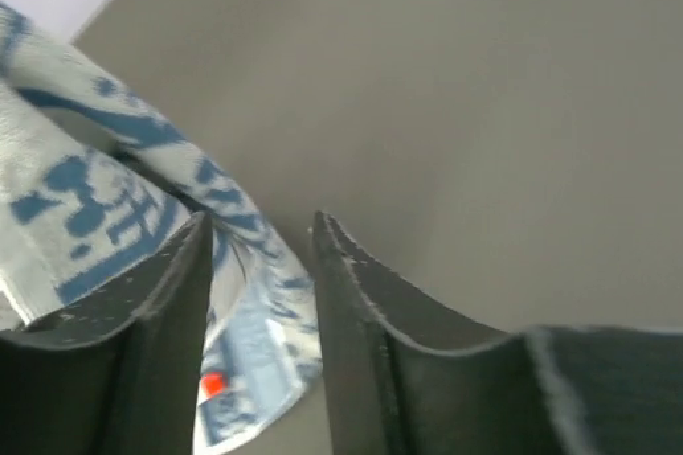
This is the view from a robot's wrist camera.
<question>Does reaching the towel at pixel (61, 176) mean moving the hand left or right?
Options: right | left</question>
<answer>left</answer>
<question>How much further along its pointing direction must the tool tip go to reach the level of the towel?
Options: 2.4 cm | 7.1 cm | 4.1 cm | 12.3 cm</question>
<answer>2.4 cm</answer>
